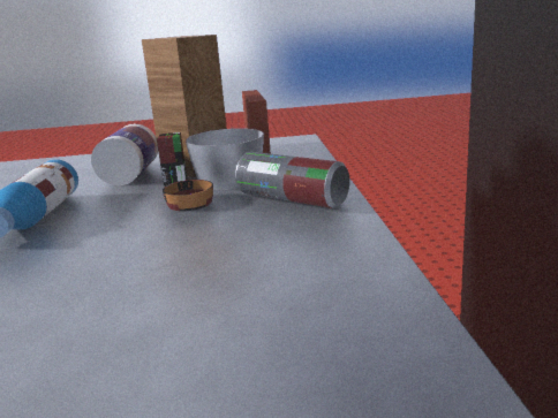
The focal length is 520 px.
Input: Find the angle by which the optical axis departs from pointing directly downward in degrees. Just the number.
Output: 70
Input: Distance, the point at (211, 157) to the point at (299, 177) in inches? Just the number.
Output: 5
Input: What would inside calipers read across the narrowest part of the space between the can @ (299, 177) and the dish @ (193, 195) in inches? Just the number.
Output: 1
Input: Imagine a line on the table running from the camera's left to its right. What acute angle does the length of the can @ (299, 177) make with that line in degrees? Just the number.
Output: 36
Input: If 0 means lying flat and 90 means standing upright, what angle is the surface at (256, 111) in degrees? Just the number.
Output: 90
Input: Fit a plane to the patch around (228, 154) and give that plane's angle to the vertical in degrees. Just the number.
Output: 8
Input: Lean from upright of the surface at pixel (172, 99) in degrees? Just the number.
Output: 0
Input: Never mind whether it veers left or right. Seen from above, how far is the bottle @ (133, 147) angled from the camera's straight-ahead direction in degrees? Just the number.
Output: 4
